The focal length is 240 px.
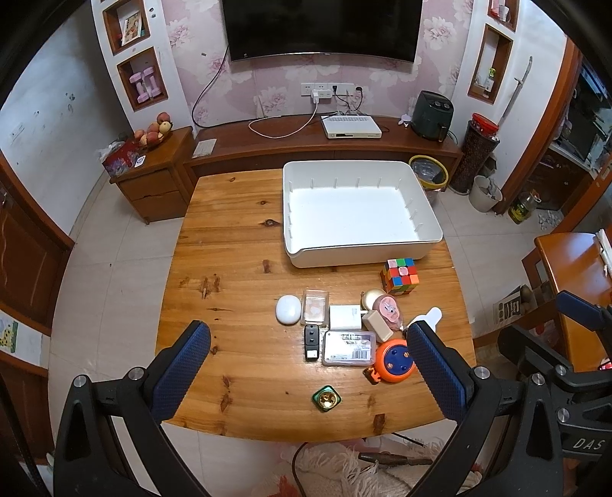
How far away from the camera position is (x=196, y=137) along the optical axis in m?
1.301

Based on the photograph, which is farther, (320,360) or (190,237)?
(190,237)

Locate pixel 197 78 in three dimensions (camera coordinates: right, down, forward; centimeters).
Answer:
(-66.3, -108.6, 101.7)

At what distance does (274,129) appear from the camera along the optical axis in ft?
4.162

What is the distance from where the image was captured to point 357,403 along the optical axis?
13.89 inches

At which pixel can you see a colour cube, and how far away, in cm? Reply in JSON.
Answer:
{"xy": [400, 276], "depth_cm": 39.7}

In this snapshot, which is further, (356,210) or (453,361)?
(356,210)

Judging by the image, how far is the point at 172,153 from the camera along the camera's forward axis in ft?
3.421

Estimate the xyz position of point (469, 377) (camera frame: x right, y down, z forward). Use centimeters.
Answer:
(6.0, 4.4, 6.2)

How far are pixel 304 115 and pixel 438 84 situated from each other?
0.978 m

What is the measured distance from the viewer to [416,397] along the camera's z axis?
0.348 meters

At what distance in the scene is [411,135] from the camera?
4.092 feet

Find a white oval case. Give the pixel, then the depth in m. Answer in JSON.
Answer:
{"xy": [288, 309], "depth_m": 0.420}

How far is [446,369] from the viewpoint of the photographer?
0.070 metres

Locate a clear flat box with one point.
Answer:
[348,348]

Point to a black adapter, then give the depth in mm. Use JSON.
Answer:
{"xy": [312, 342], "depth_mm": 381}

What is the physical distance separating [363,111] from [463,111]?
754 mm

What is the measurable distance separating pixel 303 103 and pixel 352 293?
1343 millimetres

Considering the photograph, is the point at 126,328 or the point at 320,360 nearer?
the point at 320,360

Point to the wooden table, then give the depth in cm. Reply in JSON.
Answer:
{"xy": [230, 267], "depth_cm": 49.0}

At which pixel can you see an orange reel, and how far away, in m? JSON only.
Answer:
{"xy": [395, 361], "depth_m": 0.334}

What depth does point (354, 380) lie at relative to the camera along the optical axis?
374mm

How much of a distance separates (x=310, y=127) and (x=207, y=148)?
24.90 inches
